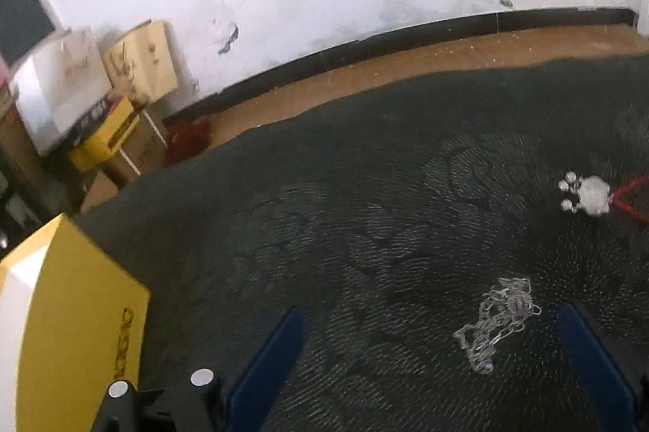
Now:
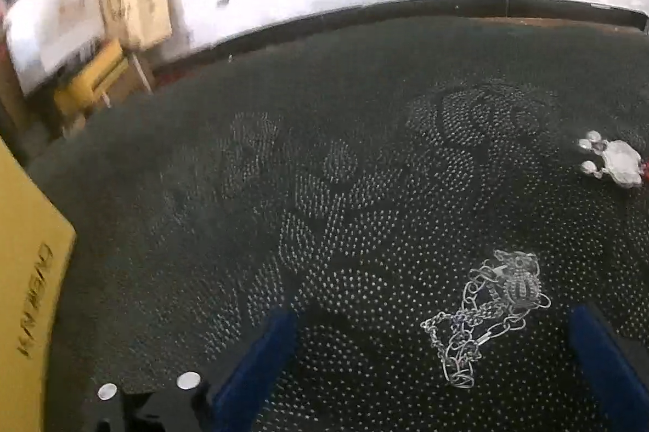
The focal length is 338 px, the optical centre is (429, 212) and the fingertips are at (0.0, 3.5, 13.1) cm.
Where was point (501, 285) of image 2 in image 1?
[505, 302]
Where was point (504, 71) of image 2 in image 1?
[497, 125]
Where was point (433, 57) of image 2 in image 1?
[439, 117]
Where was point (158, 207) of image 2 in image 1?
[231, 269]
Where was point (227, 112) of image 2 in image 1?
[273, 184]
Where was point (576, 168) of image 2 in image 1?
[556, 206]
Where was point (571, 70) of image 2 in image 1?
[553, 112]
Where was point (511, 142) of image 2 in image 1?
[506, 191]
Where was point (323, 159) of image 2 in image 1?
[366, 222]
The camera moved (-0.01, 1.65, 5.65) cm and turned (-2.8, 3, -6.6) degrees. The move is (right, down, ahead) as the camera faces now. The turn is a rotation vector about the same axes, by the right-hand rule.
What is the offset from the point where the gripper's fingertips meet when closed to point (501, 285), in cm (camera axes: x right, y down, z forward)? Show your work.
In image 1: (505, 302)
Lens distortion: too large to triangulate
Depth ~ 12.0 cm
Right of the camera = (x - centre x) * depth / focal length = (501 - 429) * 12.0 / 338 = 2.6 cm
Down from the camera = (y - centre y) * depth / focal length = (285 - 212) * 12.0 / 338 = 2.6 cm
From the fingertips = (right, down, depth) - fingertips = (2.6, 2.6, 12.0) - (0.0, 3.5, 13.1) = (2.6, -0.9, -1.1) cm
If I closed now, would that point be between the fingertips? maybe
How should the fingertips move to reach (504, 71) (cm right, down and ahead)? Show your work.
In image 1: (497, 125)
Lens distortion: too large to triangulate
Depth ~ 20.8 cm
Right of the camera ~ 5.1 cm
Down from the camera ~ -9.4 cm
From the fingertips = (right, down, depth) - fingertips = (5.1, -9.4, 20.8) - (0.0, 3.5, 13.1) = (5.1, -12.9, 7.7) cm
If I closed now, would that point be between the fingertips? no
